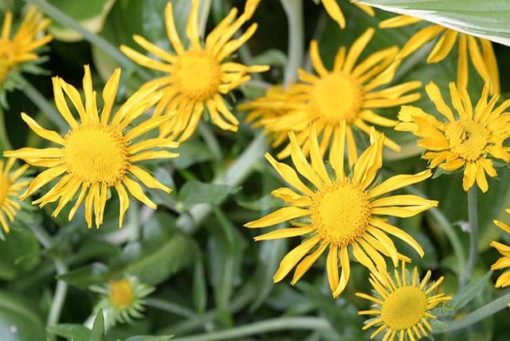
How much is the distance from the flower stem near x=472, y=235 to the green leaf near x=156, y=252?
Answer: Approx. 5.5 inches.
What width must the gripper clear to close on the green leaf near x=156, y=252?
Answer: Approx. 0.9 inches.
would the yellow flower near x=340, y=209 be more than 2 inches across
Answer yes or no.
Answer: Yes.
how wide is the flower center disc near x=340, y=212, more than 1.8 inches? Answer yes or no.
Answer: No.
